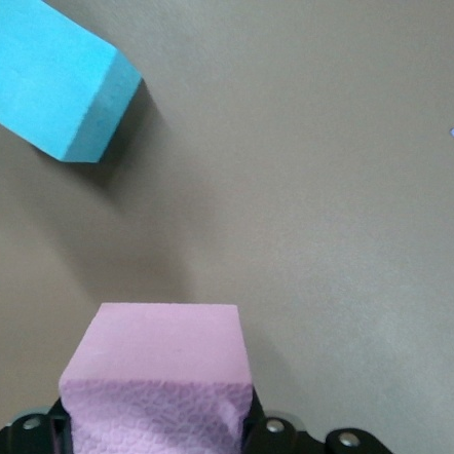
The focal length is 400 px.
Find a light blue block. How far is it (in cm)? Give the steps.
Position in the image: (47, 77)
Edges: (13, 131), (80, 26)
Apparent size = √((80 − 13)² + (131 − 26)²) = 125 px
Physical size ≈ 5.9 cm
Depth = focal length × physical size / apparent size = 400 × 5.9 / 125 = 18.9 cm
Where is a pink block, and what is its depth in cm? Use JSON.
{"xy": [156, 394], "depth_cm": 12.2}
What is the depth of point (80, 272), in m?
0.267
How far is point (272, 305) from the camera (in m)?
0.260
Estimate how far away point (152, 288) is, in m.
0.265
